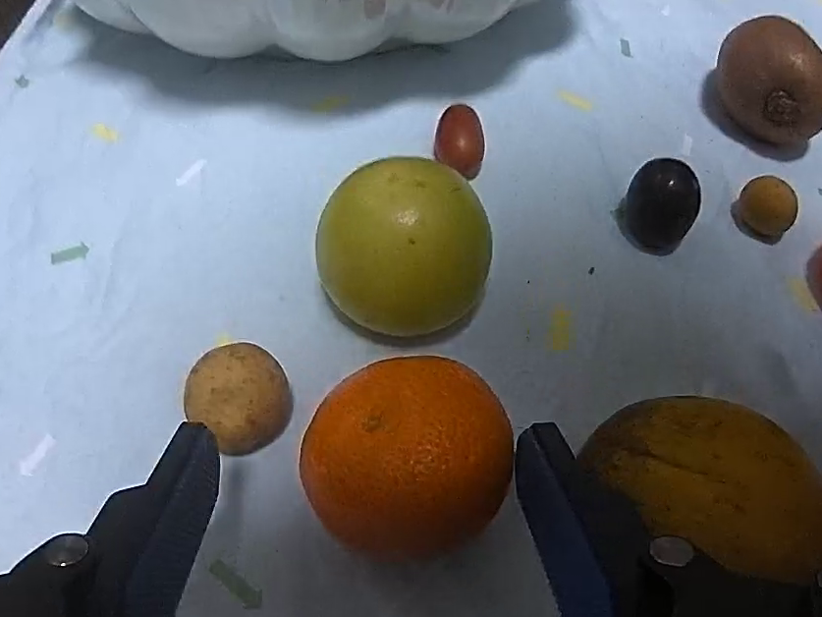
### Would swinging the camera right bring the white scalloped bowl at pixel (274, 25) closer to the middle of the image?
No.

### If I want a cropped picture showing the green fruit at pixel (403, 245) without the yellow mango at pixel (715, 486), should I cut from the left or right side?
Right.

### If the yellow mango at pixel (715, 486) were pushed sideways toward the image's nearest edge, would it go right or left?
Right.

